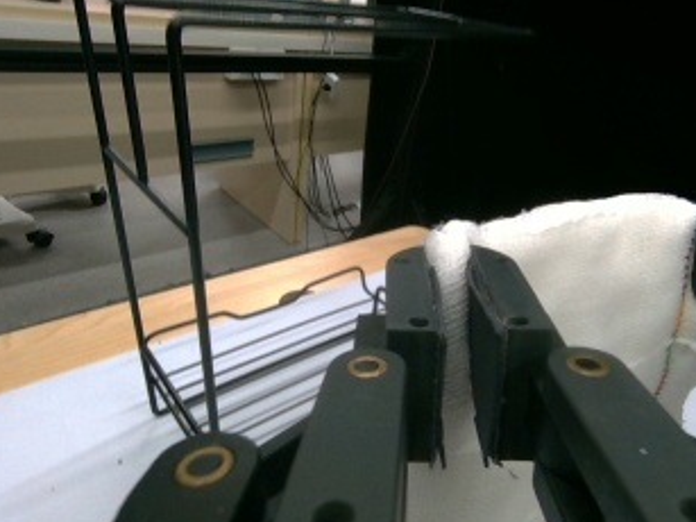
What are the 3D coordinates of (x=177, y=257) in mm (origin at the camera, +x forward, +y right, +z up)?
(1679, -554, 11)

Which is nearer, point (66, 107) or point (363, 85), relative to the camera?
point (66, 107)

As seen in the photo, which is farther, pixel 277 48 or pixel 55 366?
pixel 277 48

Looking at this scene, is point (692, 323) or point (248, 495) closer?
point (248, 495)

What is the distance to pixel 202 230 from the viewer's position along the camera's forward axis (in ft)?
6.079

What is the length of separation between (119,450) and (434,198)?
1.359 meters

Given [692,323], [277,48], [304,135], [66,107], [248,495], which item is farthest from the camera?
[304,135]

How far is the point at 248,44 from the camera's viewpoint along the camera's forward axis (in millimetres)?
1362

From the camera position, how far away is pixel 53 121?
1.231m

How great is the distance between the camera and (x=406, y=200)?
1525 millimetres

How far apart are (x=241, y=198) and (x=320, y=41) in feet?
2.471

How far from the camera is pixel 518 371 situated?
0.073 metres

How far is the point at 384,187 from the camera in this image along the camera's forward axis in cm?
151.3

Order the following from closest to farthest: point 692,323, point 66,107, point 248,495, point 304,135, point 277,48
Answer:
1. point 248,495
2. point 692,323
3. point 66,107
4. point 277,48
5. point 304,135

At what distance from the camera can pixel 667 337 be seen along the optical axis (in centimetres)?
14.6

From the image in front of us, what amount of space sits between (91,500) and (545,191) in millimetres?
1282

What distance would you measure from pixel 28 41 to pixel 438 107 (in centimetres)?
98.1

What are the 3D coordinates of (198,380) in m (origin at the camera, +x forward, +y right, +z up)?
(0.383, -0.112, -0.090)

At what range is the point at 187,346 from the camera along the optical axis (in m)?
0.415

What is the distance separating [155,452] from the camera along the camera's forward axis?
1.069ft

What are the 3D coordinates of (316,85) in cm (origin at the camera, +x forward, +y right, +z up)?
(156.2, -9.6, 55.2)

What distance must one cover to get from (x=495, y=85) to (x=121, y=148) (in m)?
1.042

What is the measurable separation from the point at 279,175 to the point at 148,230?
516 mm
